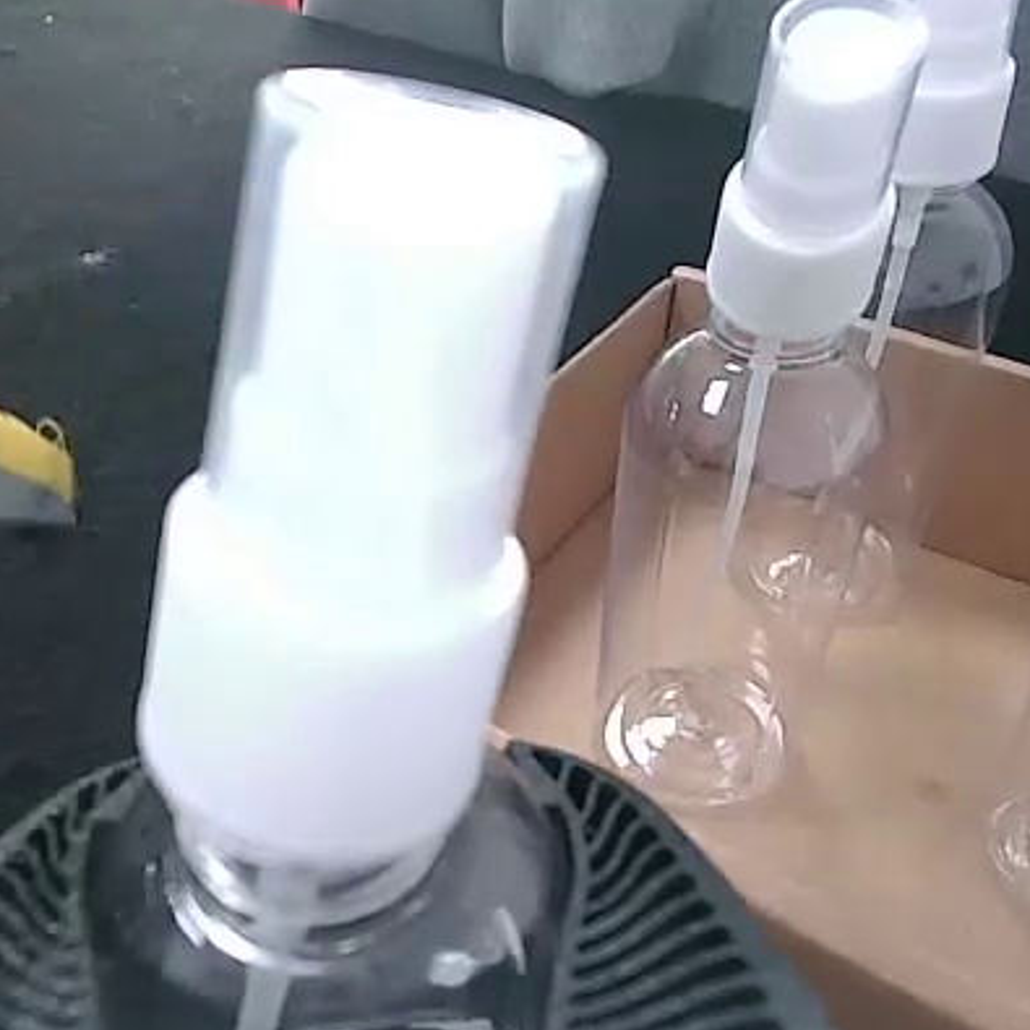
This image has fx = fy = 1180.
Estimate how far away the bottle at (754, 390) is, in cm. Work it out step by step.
True size ≈ 3.5 cm
Opposite edges: (644, 375), (882, 409)
Apparent size = sqrt((882 - 644)^2 + (409 - 375)^2) = 240 px
Depth = focal length * true size / apparent size = 1180 * 3.5 / 240 = 17.2 cm
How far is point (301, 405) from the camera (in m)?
0.076
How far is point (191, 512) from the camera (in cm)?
8.4
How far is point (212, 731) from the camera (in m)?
0.086
